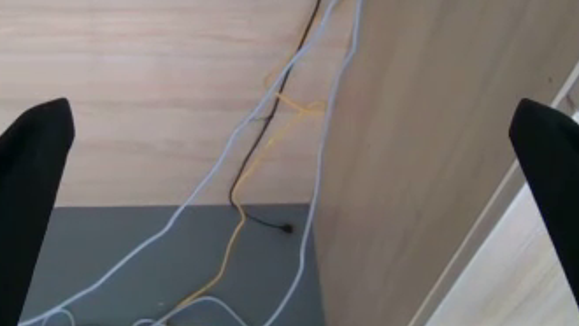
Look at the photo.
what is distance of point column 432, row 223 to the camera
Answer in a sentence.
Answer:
Along the camera's viewing axis, point column 432, row 223 is 622 mm out.
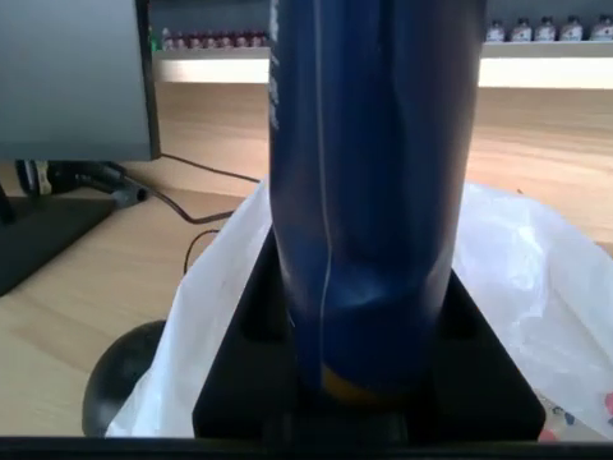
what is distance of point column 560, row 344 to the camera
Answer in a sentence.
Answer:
Along the camera's viewing axis, point column 560, row 344 is 227 mm out.
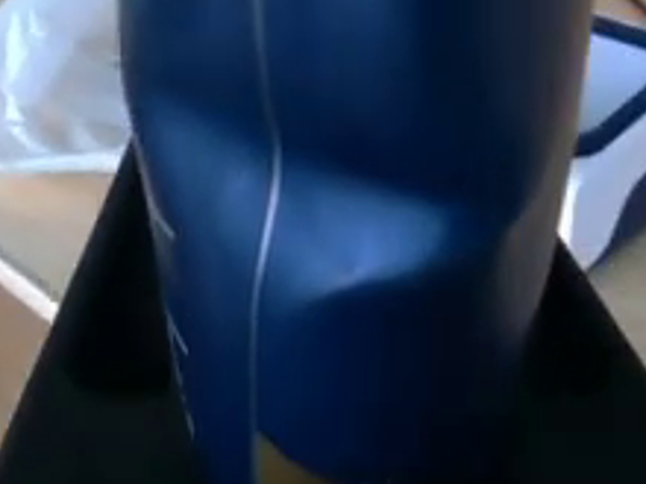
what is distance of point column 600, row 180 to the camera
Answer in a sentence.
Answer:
Along the camera's viewing axis, point column 600, row 180 is 383 mm out.
